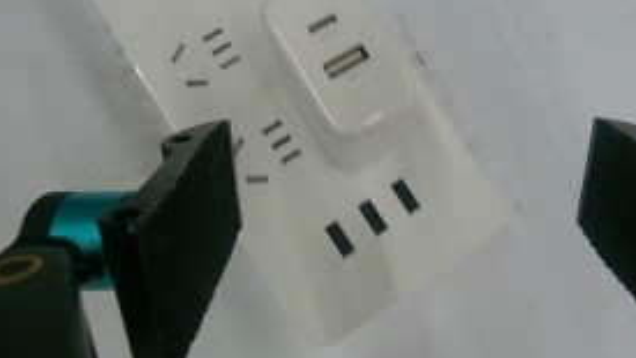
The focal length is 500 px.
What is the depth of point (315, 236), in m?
0.18
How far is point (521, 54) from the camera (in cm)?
22.5
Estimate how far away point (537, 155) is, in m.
0.22
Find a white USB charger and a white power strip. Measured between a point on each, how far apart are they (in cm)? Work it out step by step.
White USB charger: pixel (338, 70), depth ≈ 18.6 cm
White power strip: pixel (262, 112), depth ≈ 18.2 cm
Difference in the image plane ≈ 3.2 cm
Depth difference = 18.6 − 18.2 = 0.4 cm
Total distance = √(difference in the image plane² + depth difference²) = √(3.2² + 0.4²) = 3.2 cm
